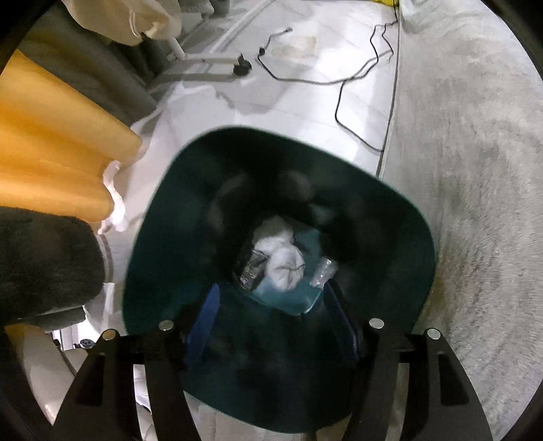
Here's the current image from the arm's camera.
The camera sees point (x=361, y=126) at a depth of 41.1 centimeters.
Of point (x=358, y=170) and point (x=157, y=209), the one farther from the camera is point (x=157, y=209).
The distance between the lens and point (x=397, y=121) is 27.3 centimeters.
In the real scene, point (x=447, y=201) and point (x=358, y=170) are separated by 7.3 centimeters, point to point.
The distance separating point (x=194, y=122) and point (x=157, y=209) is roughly 41.6 centimeters.
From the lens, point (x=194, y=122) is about 46.1 centimeters away.
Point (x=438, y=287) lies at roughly 10.0 centimeters from the camera.
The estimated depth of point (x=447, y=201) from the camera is 10.9 centimeters.
